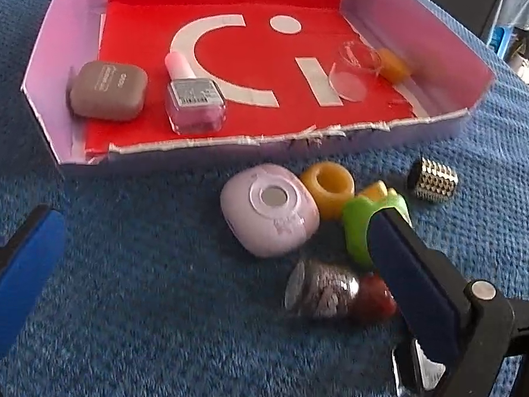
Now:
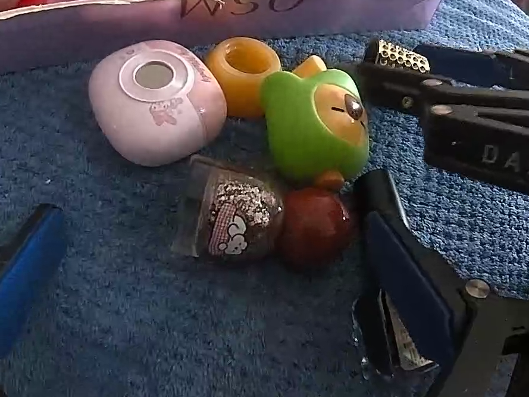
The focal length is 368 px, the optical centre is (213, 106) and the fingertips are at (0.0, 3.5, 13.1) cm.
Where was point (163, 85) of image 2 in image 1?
[281, 205]
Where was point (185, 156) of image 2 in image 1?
[292, 251]
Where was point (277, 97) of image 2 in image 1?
[354, 215]
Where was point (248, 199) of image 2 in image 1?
[340, 284]
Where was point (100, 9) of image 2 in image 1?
[236, 147]
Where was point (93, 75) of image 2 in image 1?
[224, 190]
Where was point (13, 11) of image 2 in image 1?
[172, 145]
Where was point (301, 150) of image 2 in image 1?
[369, 251]
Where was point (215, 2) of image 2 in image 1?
[314, 140]
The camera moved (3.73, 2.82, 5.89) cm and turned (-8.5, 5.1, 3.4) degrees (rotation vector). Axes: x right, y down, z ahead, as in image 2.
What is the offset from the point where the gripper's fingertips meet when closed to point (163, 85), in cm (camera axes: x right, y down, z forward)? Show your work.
Same point in image 1: (281, 205)
Lens distortion: small
Corrected for the turn = (281, 205) rotated by (8.5, -5.1, -3.4) degrees = (250, 144)
Shift in x = 250 - 163 = 87 px
Pixels from centre = 250 - 213 = 37 px
Depth = (focal length * move right - pixels from centre * move ahead) / shift = (368 * 3.73 - 37 * 5.89) / 87 = (1372.64 - 217.93) / 87 = 1154.71 / 87 = 13.3 cm
Right of the camera = (x - centre x) * depth / focal length = (163 - 213) * 13.3 / 368 = -1.8 cm
Down from the camera = (y - centre y) * depth / focal length = (85 - 106) * 13.3 / 368 = -0.8 cm
From the fingertips = (right, down, depth) - fingertips = (-1.8, -0.8, 13.3) - (0.0, 3.5, 13.1) = (-1.8, -4.3, 0.2) cm
Would the fingertips close on that exact spot? no
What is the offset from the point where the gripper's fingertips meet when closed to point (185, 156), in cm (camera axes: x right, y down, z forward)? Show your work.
Same point in image 1: (292, 251)
Lens distortion: too large to triangulate
Depth by eye: about 12.9 cm
Right of the camera = (x - centre x) * depth / focal length = (185 - 213) * 12.9 / 368 = -1.0 cm
Down from the camera = (y - centre y) * depth / focal length = (156 - 106) * 12.9 / 368 = 1.8 cm
From the fingertips = (right, down, depth) - fingertips = (-1.0, 1.8, 12.9) - (0.0, 3.5, 13.1) = (-1.0, -1.7, -0.2) cm
Would the fingertips close on that exact spot? maybe
